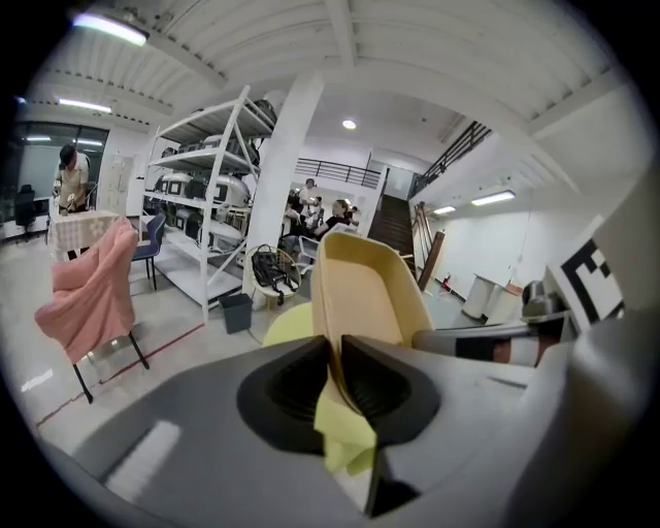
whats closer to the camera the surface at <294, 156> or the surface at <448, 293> the surface at <294, 156>
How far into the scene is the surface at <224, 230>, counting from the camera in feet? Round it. 4 ft
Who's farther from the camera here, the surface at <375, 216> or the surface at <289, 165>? the surface at <375, 216>
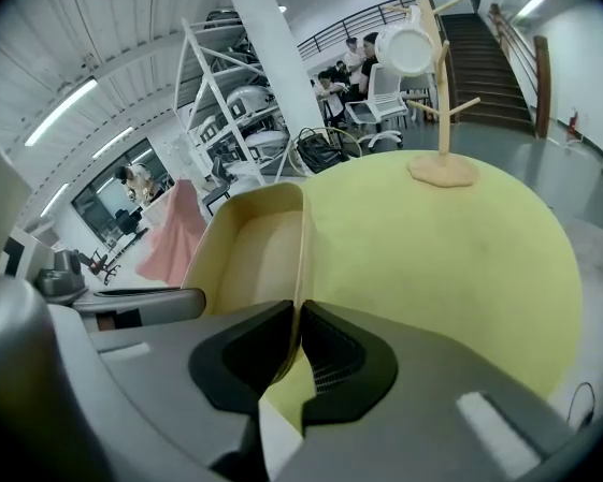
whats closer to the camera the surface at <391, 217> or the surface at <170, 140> the surface at <391, 217>
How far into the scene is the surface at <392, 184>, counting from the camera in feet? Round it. 1 ft
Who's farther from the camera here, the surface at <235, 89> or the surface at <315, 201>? the surface at <235, 89>
